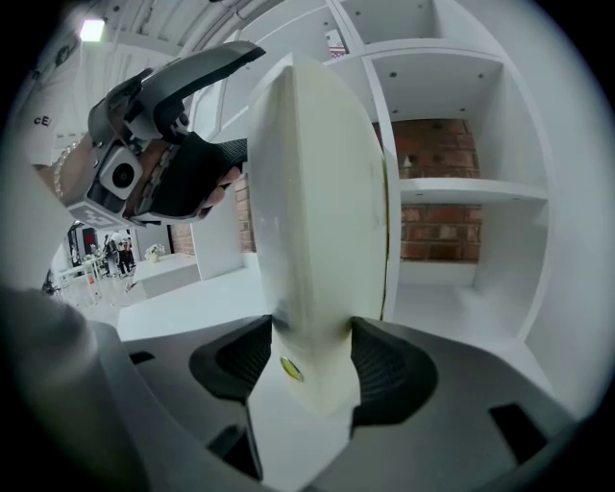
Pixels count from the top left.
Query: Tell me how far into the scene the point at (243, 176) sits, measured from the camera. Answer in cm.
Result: 71.3 centimeters
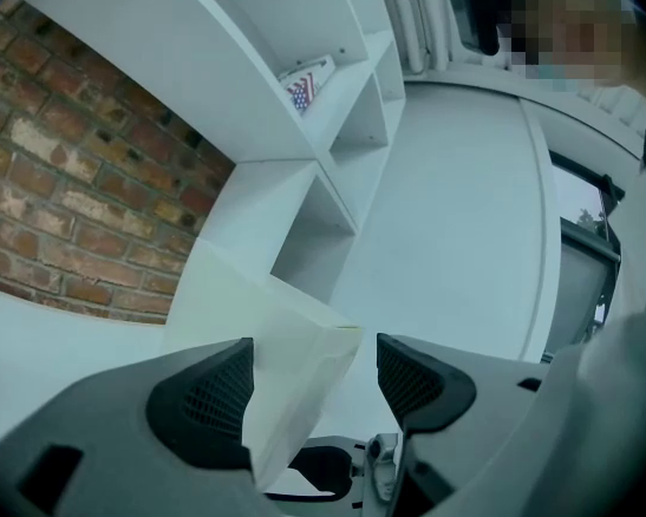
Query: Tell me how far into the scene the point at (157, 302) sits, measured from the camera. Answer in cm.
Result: 33.8 centimeters
